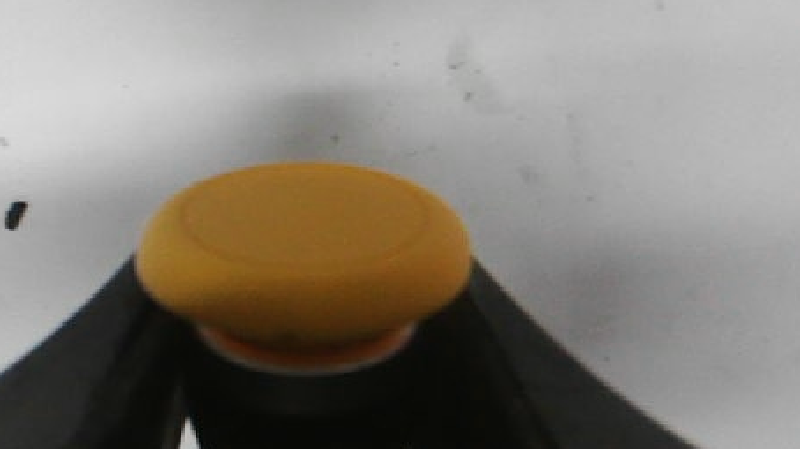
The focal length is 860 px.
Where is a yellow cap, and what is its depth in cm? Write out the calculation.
Pixel: (303, 252)
Edge pixels: (138, 257), (471, 257)
Apparent size = 471 - 138 = 333 px
Real size ≈ 3.9 cm
Depth = focal length * real size / apparent size = 860 * 3.9 / 333 = 10.1 cm
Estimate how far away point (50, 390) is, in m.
0.08
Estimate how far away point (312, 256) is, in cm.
9.7
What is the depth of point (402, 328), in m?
0.10
